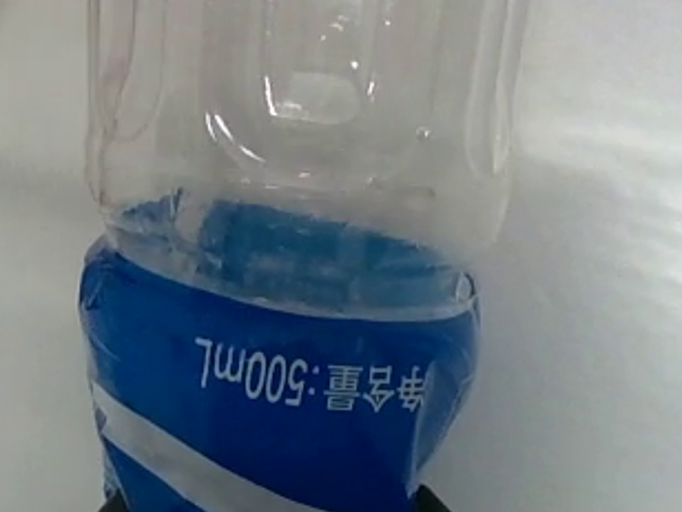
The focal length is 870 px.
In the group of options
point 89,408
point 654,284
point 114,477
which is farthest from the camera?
point 89,408

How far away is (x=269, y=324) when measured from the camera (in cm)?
11.0

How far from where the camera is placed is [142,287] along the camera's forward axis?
0.12m

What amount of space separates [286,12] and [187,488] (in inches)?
4.15

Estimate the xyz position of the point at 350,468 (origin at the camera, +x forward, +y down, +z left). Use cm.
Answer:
(11.2, 2.8, -0.1)

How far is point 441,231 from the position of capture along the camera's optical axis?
172 millimetres

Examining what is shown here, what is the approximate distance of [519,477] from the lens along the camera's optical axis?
0.17m

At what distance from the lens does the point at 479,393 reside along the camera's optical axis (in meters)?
0.17

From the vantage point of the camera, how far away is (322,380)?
0.11 metres

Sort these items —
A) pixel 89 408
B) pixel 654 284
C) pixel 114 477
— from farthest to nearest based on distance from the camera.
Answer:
1. pixel 89 408
2. pixel 654 284
3. pixel 114 477

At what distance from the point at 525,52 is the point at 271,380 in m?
0.09

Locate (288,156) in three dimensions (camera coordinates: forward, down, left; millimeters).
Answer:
(181, -20, 11)

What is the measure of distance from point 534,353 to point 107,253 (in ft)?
0.28

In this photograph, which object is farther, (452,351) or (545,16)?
(545,16)

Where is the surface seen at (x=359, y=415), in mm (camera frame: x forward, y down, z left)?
(111, 21, -2)

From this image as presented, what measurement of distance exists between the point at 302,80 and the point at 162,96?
0.03 meters

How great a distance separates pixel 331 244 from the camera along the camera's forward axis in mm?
121

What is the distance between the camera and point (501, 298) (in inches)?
6.73

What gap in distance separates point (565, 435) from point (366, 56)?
0.273 feet

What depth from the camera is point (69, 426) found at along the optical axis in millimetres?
190

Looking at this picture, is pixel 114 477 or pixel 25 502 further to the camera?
pixel 25 502

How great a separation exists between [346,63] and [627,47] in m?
0.05

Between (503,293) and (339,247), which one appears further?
(503,293)
